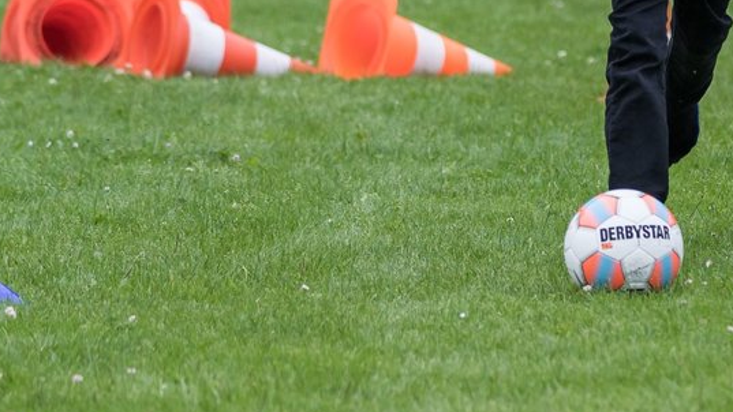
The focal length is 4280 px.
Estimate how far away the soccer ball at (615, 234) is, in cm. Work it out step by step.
Endpoints: (562, 244), (683, 244)
Real size ≈ 31.1 cm
Apparent size = 683 - 562 = 121 px
Distance = focal length · real size / apparent size = 4280 · 31.1 / 121 = 1100.1 cm
